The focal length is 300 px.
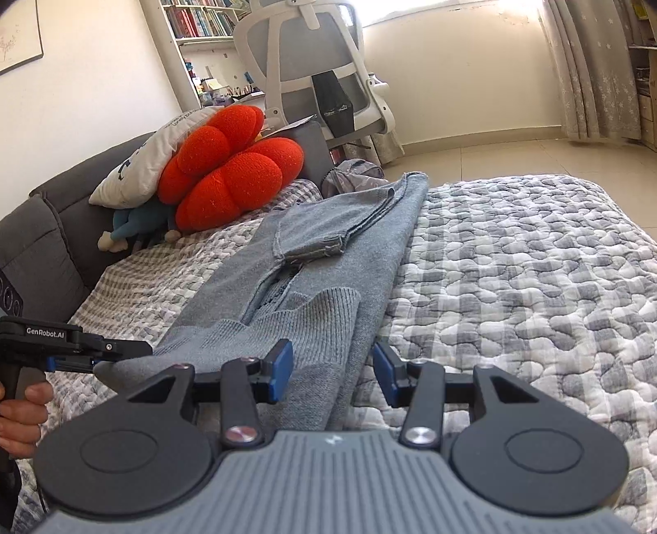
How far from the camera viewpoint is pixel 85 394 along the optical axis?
0.843 ft

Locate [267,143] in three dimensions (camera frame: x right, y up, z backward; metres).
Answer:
(-0.154, 0.316, -0.691)

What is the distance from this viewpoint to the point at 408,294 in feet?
0.76

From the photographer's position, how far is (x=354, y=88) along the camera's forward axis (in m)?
1.06

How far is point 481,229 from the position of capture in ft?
0.90

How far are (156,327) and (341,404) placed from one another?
31.3 cm

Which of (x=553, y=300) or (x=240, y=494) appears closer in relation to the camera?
(x=240, y=494)

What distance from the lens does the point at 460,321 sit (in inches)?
7.55

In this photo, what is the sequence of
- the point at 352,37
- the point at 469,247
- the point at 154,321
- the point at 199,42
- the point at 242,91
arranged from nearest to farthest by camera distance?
the point at 469,247 → the point at 154,321 → the point at 352,37 → the point at 199,42 → the point at 242,91

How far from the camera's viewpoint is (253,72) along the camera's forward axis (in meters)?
0.93

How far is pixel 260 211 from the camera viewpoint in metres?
0.69

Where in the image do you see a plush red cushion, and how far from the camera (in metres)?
[230,177], 0.617 metres

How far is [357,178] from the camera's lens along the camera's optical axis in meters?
0.85

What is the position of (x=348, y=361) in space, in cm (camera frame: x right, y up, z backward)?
(1.0, -5.0, -16.5)

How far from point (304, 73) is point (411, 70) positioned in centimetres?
129.6

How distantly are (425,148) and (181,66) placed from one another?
1754 millimetres

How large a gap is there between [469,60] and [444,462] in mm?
2350

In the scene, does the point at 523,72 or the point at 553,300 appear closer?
the point at 553,300
